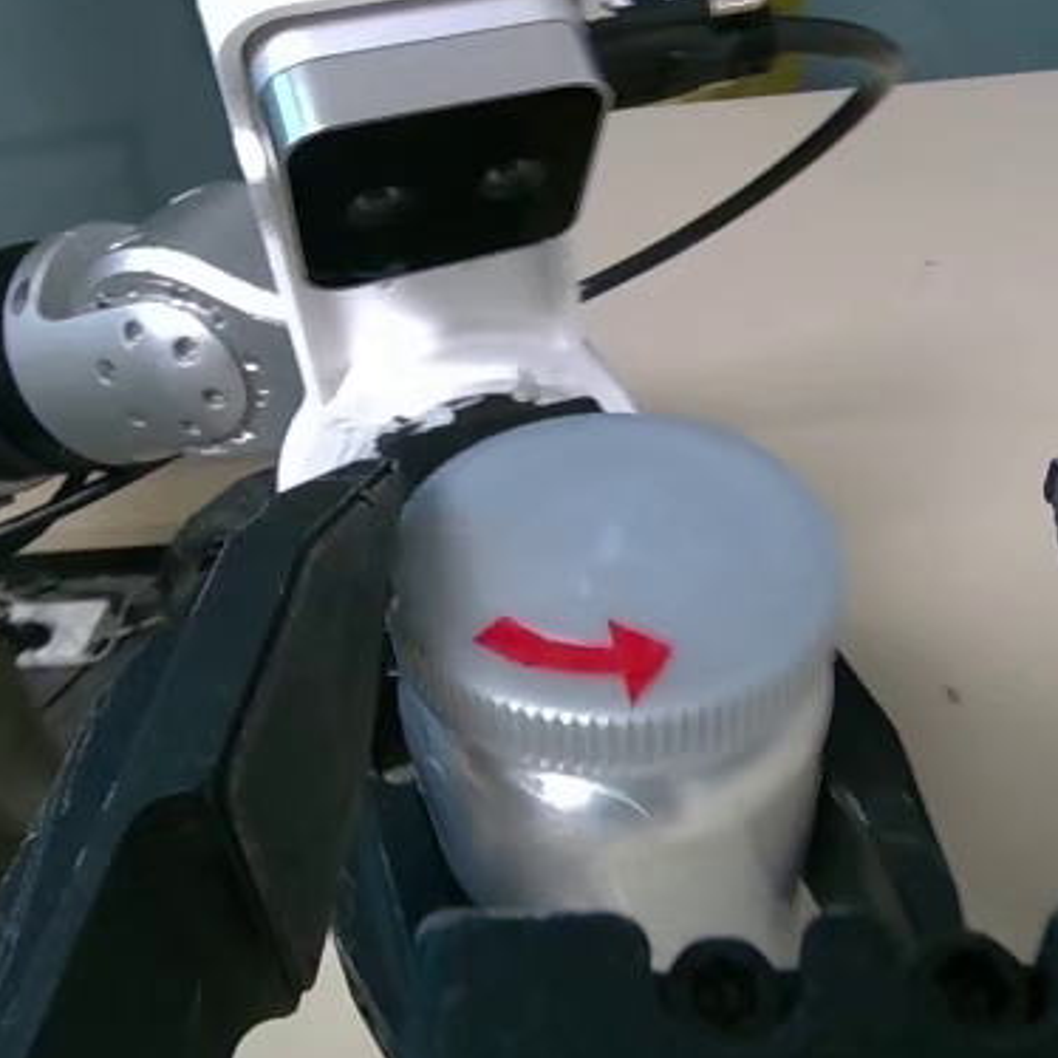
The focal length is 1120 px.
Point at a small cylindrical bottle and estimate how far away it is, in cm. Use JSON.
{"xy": [618, 584], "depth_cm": 12.2}
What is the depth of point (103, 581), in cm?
139.9
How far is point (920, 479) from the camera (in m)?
0.378
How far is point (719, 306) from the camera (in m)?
0.494
